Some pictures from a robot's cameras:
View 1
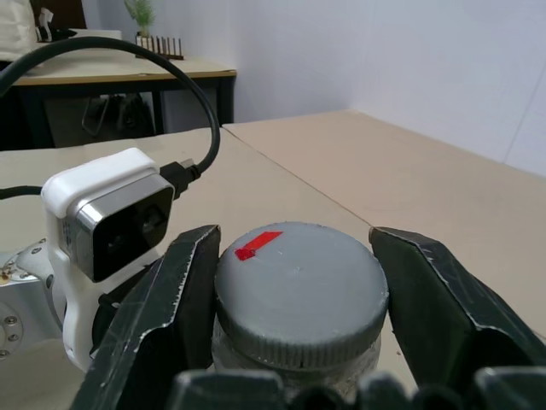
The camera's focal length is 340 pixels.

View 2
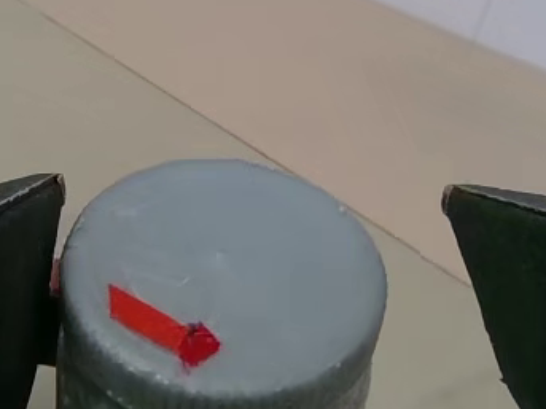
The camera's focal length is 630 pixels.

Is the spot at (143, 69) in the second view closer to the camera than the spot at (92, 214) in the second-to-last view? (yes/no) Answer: no
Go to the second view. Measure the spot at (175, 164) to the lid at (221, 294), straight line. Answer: ~28 millimeters
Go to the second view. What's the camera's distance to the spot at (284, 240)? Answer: ~91 millimeters
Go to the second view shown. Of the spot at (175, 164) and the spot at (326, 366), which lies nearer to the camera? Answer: the spot at (326, 366)
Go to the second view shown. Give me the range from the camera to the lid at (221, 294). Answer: ~82 millimeters
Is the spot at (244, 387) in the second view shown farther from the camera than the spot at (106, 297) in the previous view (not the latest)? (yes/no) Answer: no
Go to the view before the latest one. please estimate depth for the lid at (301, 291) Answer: ~82 millimeters
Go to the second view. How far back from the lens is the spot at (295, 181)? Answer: ~101 millimeters
